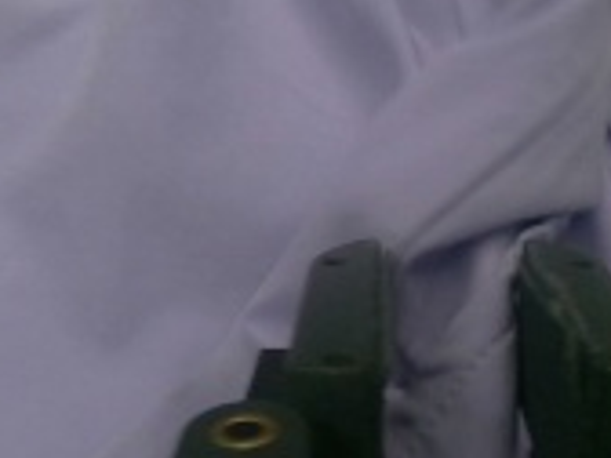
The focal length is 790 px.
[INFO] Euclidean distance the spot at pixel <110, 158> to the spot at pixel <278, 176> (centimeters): 3
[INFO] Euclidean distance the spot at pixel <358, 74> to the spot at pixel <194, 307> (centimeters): 6
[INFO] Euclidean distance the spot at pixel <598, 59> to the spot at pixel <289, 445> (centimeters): 10
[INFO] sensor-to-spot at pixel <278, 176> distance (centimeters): 14
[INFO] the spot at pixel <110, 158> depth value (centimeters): 15
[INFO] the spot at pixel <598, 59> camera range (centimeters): 14
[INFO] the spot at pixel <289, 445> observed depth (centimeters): 7
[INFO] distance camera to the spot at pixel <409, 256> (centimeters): 11
